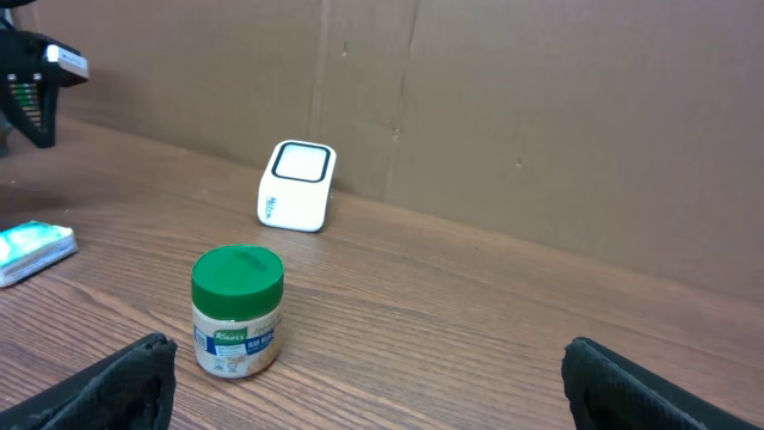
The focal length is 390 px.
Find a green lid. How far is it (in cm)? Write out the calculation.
Pixel: (236, 282)
Endpoints: (192, 282), (282, 282)
Apparent span = 282 - 192 = 90 px
True span: about 5.9 cm
Depth = focal length * true span / apparent span = 390 * 5.9 / 90 = 25.6 cm
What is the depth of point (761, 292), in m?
0.545
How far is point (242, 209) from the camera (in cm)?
55.4
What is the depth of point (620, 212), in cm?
56.2
